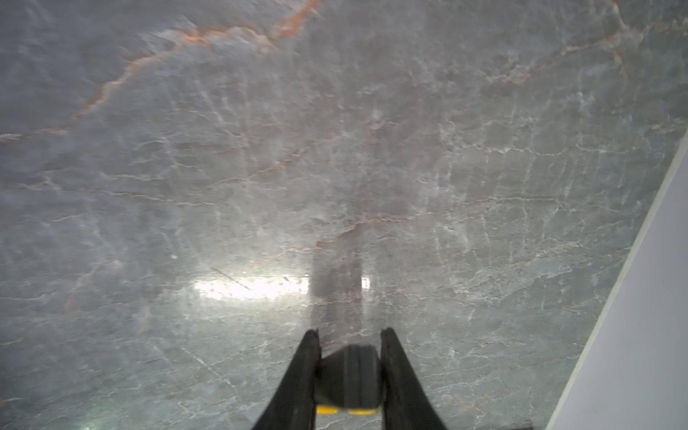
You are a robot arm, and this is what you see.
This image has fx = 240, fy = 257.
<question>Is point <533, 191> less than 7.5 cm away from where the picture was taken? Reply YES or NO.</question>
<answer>NO</answer>
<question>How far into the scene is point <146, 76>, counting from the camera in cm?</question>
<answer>13.1 cm</answer>
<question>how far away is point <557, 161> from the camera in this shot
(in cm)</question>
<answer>16.3 cm</answer>
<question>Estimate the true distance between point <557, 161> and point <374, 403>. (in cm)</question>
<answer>18.1 cm</answer>
